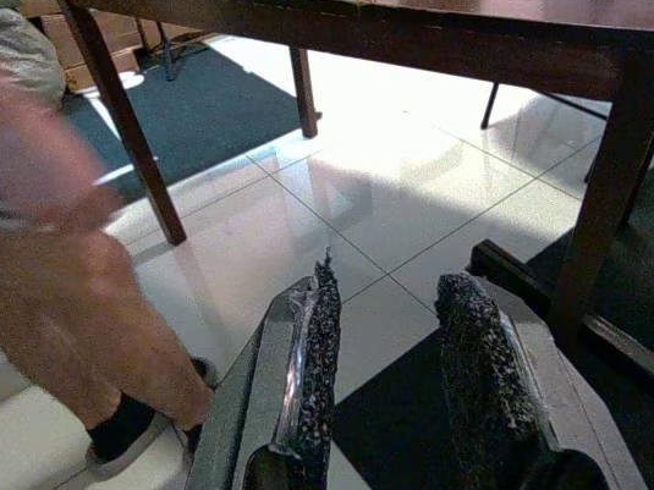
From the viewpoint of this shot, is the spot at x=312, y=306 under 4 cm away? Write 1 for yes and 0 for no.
0
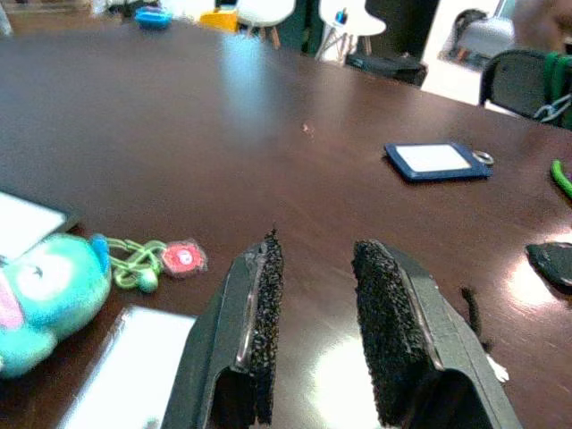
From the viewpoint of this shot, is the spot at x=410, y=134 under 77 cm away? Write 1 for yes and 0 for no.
1
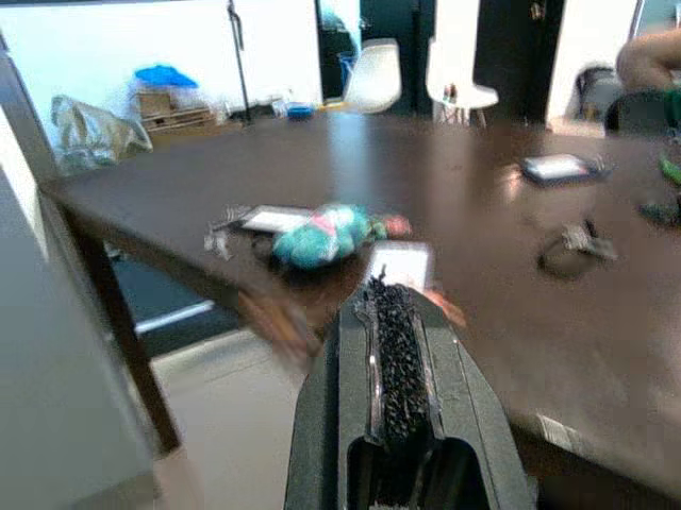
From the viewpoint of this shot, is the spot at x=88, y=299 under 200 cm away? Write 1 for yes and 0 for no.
1
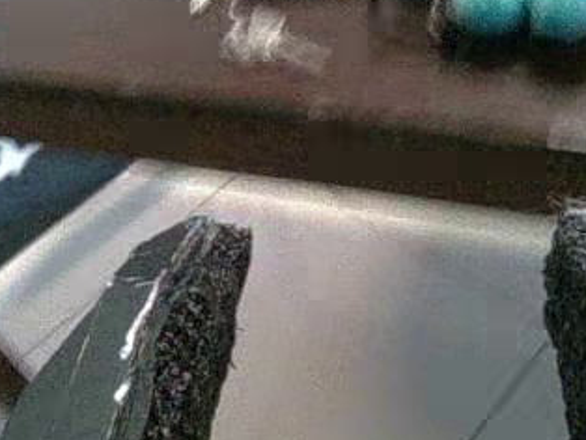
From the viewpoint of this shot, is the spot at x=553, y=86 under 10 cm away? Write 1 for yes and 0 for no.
0
